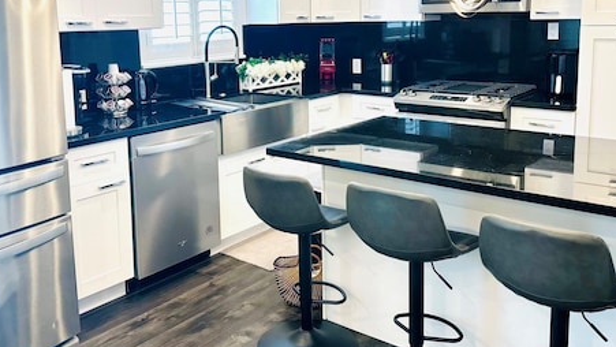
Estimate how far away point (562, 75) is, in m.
4.066
